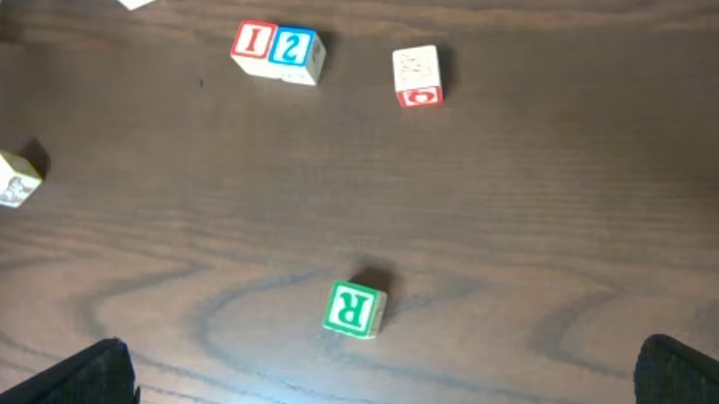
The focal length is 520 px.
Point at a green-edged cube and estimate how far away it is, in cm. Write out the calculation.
Position in the image: (355, 309)
Endpoints: (328, 303), (380, 317)
Apparent size = √((380 − 328)² + (317 − 303)²) = 54 px
True size ≈ 3.3 cm
Depth = focal length × true size ÷ apparent size = 520 × 3.3 ÷ 54 = 31.8 cm
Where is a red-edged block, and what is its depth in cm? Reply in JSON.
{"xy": [425, 96], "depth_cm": 35.1}
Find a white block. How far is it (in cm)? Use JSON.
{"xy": [5, 177], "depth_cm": 38.9}
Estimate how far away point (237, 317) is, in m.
0.358
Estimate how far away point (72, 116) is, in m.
0.429
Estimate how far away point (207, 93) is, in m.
0.408
